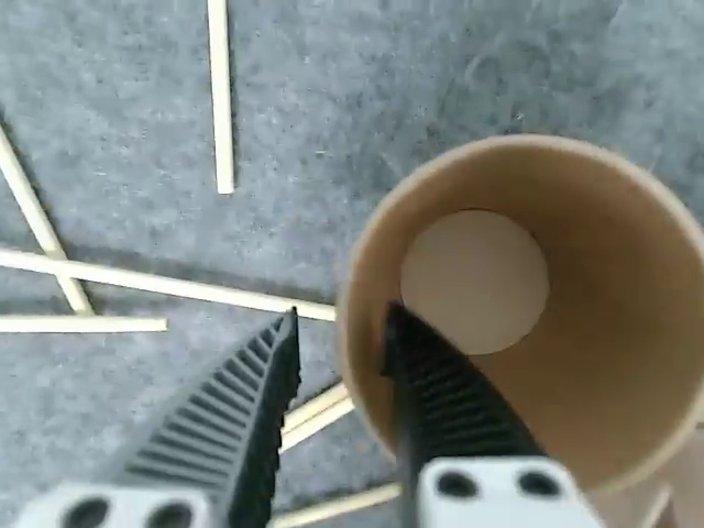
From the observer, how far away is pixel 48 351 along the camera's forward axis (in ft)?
0.618

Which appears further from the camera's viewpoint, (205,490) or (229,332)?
(229,332)

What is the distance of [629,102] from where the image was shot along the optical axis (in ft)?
0.636

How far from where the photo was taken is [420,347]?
112 millimetres

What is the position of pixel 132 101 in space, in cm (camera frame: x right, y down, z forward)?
(-7.8, -5.9, 17.9)

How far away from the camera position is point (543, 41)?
7.37 inches

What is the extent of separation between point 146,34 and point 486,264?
148mm

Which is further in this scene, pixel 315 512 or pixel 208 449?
pixel 315 512

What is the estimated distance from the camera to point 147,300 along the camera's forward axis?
18.8 cm

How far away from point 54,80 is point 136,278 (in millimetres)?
75

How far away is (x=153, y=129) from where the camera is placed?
0.596 ft

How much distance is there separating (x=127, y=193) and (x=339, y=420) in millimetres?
119

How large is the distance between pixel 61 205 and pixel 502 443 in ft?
0.570

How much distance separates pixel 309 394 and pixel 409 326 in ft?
0.294

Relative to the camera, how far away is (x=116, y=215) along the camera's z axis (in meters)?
0.186

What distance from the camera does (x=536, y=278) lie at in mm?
189

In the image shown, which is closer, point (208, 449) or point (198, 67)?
point (208, 449)

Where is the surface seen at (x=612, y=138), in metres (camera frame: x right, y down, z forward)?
(0.103, -0.051, 0.196)

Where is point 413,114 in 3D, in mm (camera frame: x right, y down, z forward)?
(24, -58, 189)

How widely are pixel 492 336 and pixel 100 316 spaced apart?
148 mm

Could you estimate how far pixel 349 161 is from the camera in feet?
0.624
